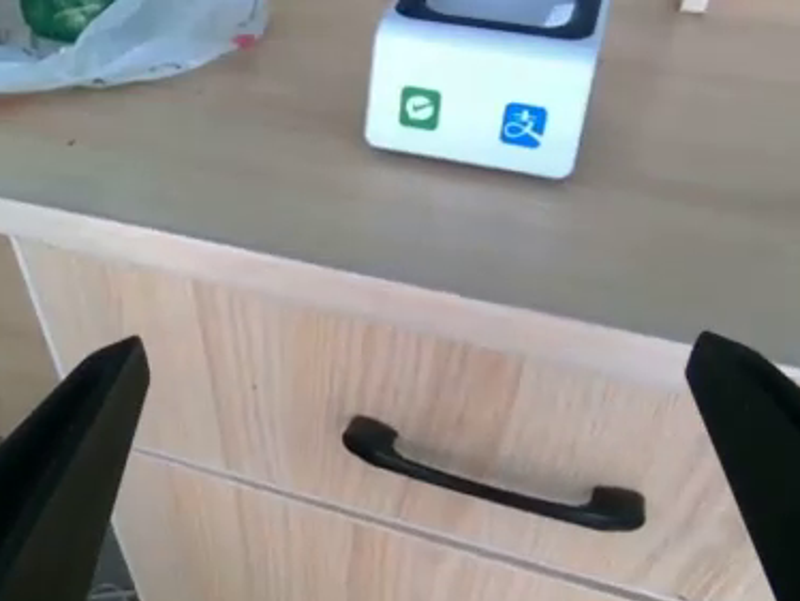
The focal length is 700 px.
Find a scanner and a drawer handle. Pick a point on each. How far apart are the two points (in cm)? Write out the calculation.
Scanner: at (482, 88), depth ≈ 27.7 cm
Drawer handle: at (493, 475), depth ≈ 29.3 cm
Gap in the image plane ≈ 15.6 cm
Depth gap = 29.3 - 27.7 = 1.6 cm
Straight-line distance = √(gap in the image plane² + depth gap²) = √(15.6² + 1.6²) = 15.7 cm
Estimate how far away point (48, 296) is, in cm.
29.0
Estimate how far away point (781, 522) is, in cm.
9.8
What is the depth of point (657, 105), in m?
0.368
